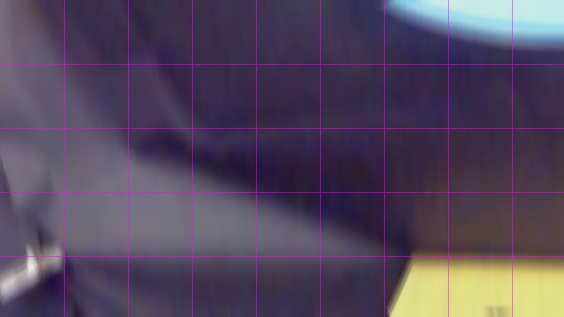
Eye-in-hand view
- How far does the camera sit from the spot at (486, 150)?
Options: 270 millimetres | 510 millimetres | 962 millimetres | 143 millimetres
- 270 millimetres
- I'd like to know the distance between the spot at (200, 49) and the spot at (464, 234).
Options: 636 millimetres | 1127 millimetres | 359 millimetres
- 359 millimetres
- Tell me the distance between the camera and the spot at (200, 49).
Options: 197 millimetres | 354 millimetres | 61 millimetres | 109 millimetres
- 354 millimetres
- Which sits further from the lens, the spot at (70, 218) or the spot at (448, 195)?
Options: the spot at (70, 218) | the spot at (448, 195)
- the spot at (70, 218)
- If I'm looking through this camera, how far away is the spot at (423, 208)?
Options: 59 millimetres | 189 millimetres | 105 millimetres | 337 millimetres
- 337 millimetres
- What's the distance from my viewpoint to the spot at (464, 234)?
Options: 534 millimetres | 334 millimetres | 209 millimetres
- 334 millimetres
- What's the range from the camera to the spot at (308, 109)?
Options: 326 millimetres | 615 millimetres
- 326 millimetres
